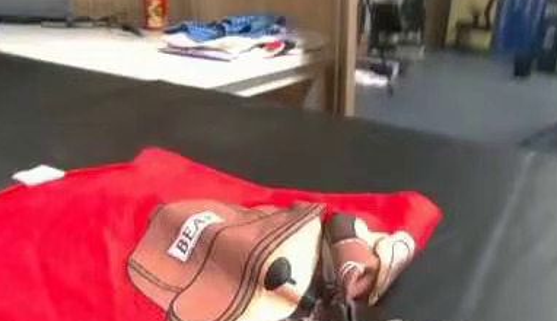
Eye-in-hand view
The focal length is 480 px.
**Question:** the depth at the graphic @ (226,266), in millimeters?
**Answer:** It's about 229 mm away.

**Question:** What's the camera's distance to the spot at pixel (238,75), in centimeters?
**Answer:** Somewhere near 89.9 cm.

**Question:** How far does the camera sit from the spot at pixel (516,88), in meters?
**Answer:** Looks like 3.518 m.

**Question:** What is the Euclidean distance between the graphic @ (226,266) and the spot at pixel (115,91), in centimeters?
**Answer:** I get 58.6 cm.

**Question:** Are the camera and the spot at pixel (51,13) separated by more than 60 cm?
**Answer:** Yes

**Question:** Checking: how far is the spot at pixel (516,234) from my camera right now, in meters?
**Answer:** The depth is 0.308 m.

